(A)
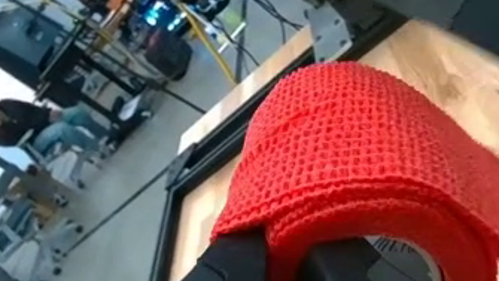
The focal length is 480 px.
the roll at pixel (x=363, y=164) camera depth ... 8.9 cm.
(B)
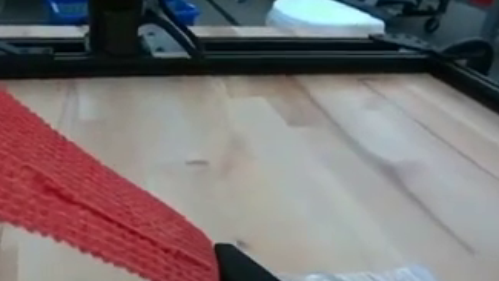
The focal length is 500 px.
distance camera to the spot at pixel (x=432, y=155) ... 42.8 cm.
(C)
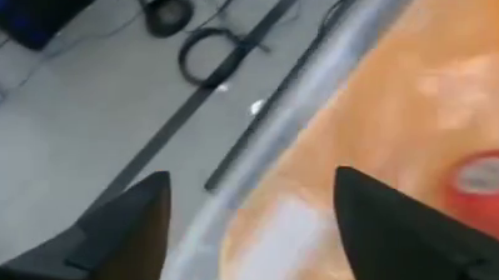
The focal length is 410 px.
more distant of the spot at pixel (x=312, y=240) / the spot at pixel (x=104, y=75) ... The spot at pixel (x=104, y=75).
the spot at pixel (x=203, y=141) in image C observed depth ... 153.0 cm.
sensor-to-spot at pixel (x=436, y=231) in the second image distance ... 33.3 cm.
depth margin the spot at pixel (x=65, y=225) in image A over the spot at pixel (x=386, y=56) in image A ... 372.8 cm.
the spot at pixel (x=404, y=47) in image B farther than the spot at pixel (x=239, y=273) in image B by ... 54.6 cm.
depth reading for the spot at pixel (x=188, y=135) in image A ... 81.5 cm.
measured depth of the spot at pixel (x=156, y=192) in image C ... 8.7 cm.
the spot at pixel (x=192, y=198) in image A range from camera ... 68.6 cm.
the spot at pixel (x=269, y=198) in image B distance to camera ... 33.8 cm.
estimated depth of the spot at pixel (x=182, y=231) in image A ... 65.3 cm.
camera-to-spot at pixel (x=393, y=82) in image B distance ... 57.5 cm.
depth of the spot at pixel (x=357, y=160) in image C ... 25.0 cm.
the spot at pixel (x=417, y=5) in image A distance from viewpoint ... 15.5 cm.
